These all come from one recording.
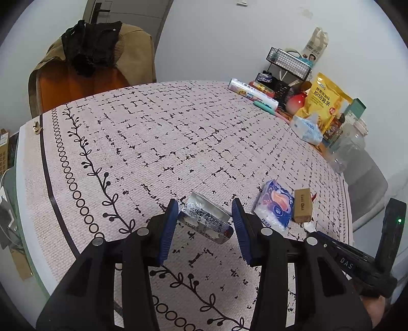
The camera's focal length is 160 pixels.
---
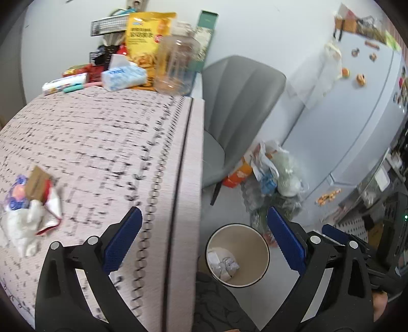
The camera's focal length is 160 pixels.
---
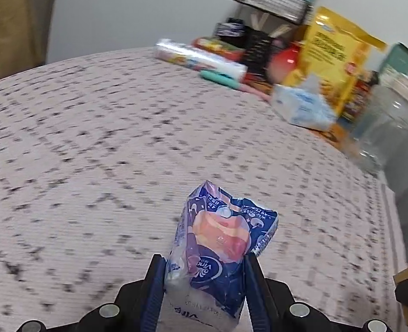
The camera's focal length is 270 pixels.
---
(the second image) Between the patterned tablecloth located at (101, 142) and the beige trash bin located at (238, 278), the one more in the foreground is the patterned tablecloth.
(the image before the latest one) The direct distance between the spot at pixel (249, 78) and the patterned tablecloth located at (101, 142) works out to 67.4cm.
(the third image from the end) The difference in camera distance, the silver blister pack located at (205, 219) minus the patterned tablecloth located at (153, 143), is -9.6cm.
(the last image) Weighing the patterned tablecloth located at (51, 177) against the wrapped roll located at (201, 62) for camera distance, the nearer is the patterned tablecloth.
